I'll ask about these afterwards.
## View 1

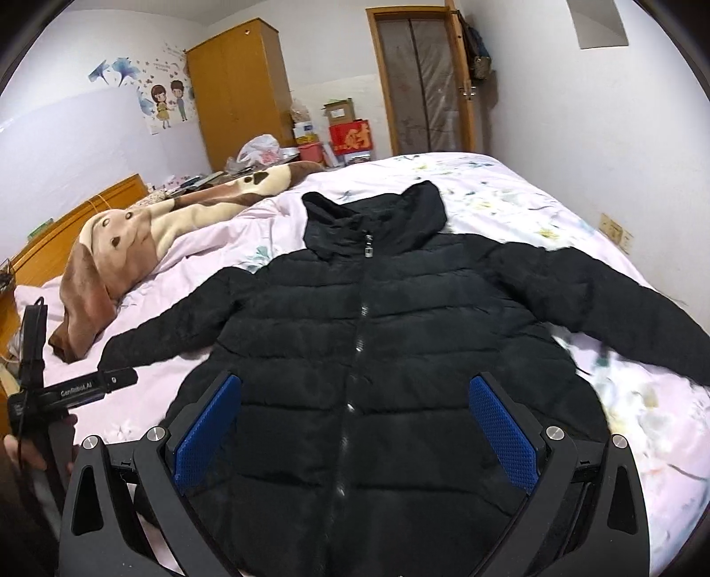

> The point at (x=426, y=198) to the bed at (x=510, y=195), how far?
257 millimetres
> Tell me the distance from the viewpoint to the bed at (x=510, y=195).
558 millimetres
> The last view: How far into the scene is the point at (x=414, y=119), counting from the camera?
2477 millimetres
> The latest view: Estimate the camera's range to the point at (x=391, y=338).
328 millimetres
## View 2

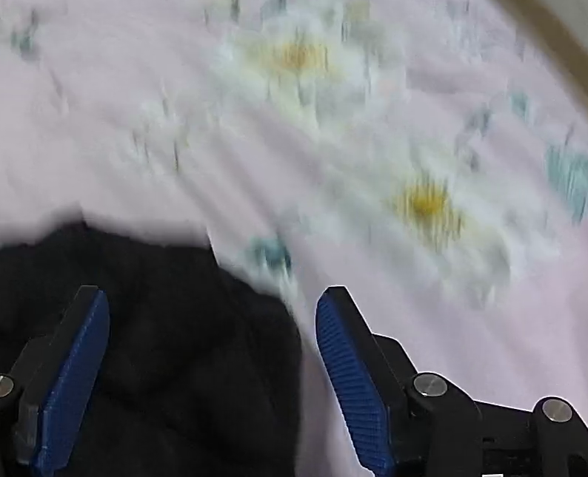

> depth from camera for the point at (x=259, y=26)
451 millimetres
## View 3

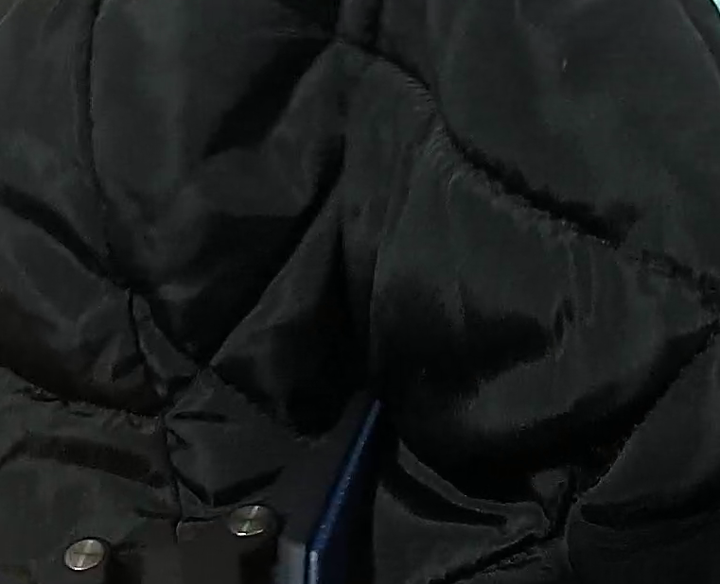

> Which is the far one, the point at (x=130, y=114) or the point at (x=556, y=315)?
The point at (x=130, y=114)
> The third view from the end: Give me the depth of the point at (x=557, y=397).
196 millimetres
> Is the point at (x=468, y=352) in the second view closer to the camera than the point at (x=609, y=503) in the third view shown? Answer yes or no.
No
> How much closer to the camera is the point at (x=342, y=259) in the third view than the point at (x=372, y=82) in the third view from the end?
1981 millimetres
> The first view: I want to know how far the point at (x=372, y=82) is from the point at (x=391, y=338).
2821 millimetres
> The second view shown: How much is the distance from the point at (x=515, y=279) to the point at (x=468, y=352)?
53 millimetres
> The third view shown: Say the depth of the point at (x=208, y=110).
112 millimetres
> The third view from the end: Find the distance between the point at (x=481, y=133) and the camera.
2236 millimetres
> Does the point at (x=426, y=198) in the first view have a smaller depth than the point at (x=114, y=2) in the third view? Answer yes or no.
No
